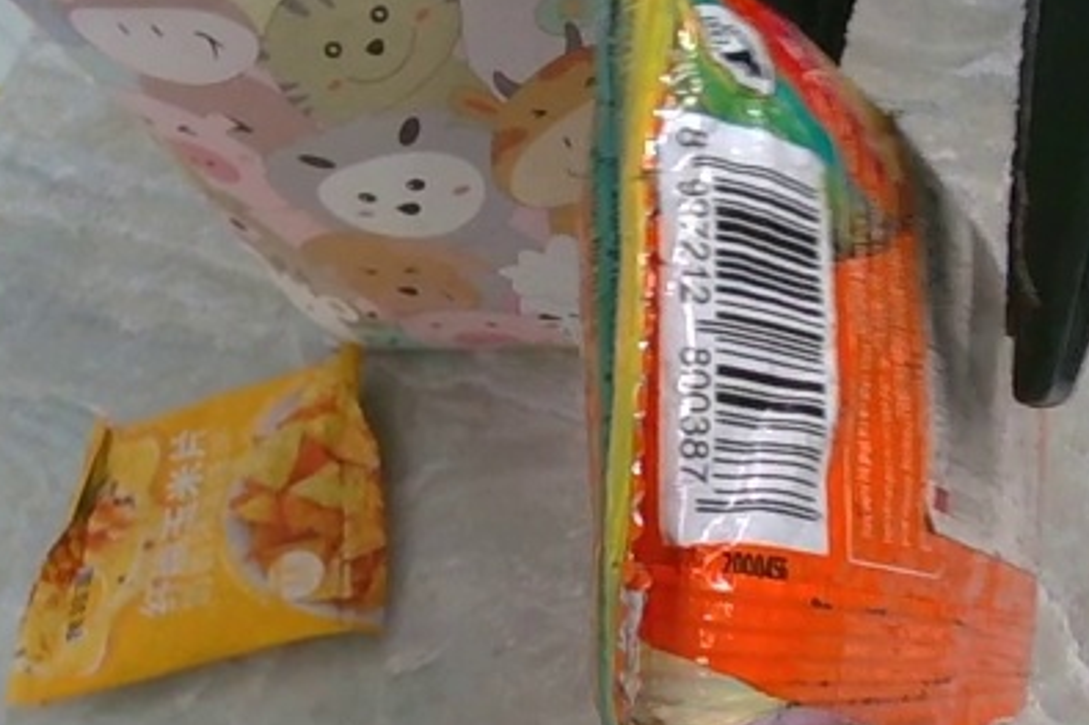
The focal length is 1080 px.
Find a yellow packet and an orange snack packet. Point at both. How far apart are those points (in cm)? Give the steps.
Yellow packet: at (213, 544), depth ≈ 41.5 cm
Orange snack packet: at (820, 503), depth ≈ 9.4 cm
Offset in the image plane ≈ 18.8 cm
Depth offset = 41.5 - 9.4 = 32.1 cm
Total distance = sqrt(offset in the image plane^2 + depth offset^2) = sqrt(18.8^2 + 32.1^2) = 37.2 cm
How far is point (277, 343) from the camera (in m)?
0.494
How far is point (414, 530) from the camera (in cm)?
42.0
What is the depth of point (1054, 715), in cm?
32.3
